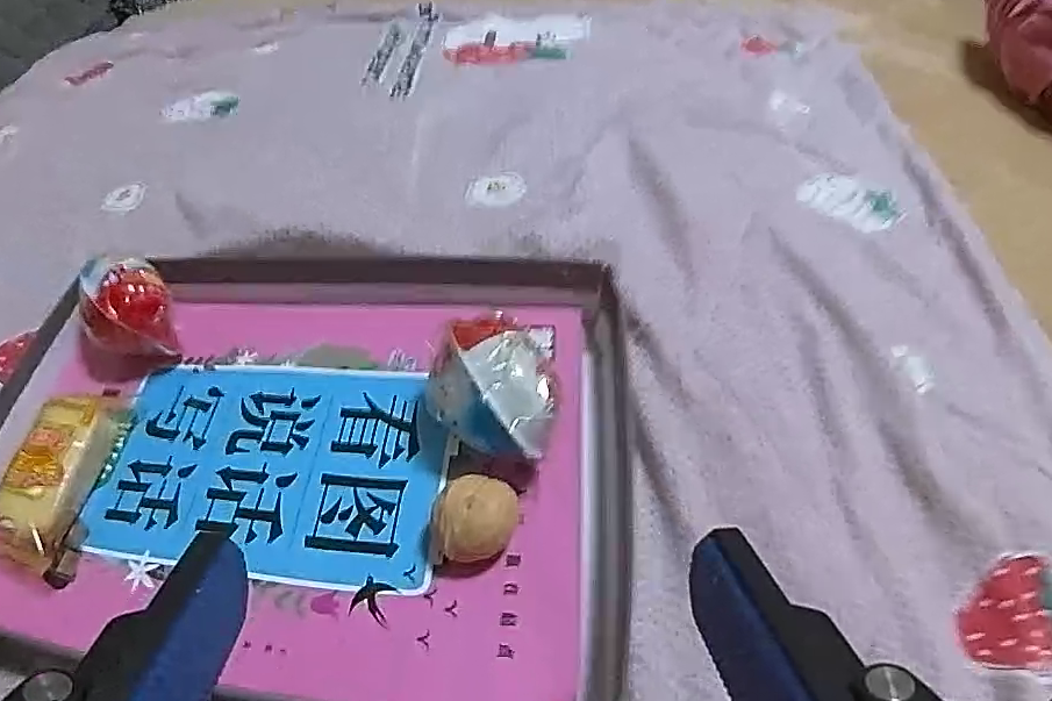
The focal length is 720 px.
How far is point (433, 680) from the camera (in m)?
0.233
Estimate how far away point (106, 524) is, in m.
0.287
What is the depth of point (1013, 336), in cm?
32.8
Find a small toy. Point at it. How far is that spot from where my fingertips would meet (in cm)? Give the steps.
Where the fingertips would meet: at (479, 548), depth ~ 12.9 cm
Small toy: at (477, 512), depth ~ 25.6 cm
Ahead = object depth - fingertip depth = 25.6 - 12.9 = 12.7 cm
Right of the fingertips ~ 0.0 cm
Down from the fingertips ~ 2.2 cm
Straight-line distance = sqrt(ahead**2 + right**2 + down**2) = sqrt(12.7**2 + 0.0**2 + 2.2**2) = 12.9 cm
